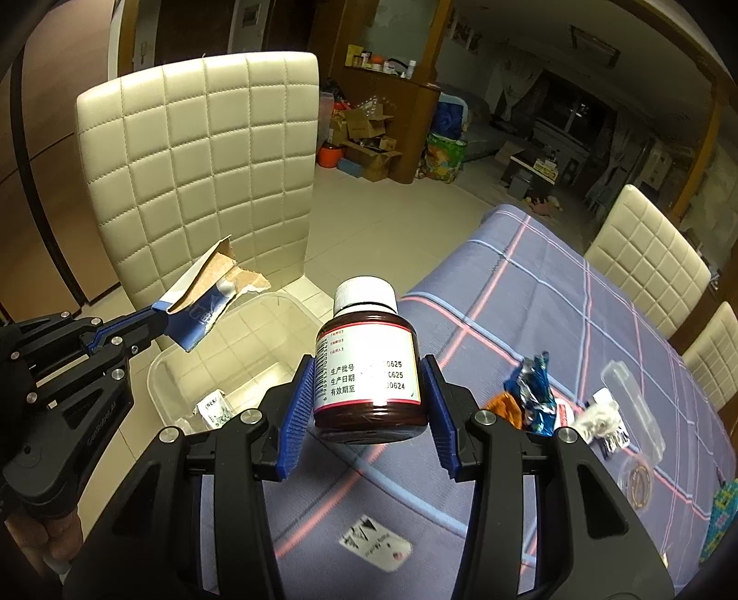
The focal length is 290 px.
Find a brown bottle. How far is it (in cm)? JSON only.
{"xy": [367, 359], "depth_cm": 9.6}
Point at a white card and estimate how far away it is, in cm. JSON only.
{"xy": [370, 540], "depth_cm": 12.9}
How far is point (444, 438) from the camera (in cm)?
7.4
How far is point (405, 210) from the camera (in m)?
1.937
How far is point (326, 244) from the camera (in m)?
1.517
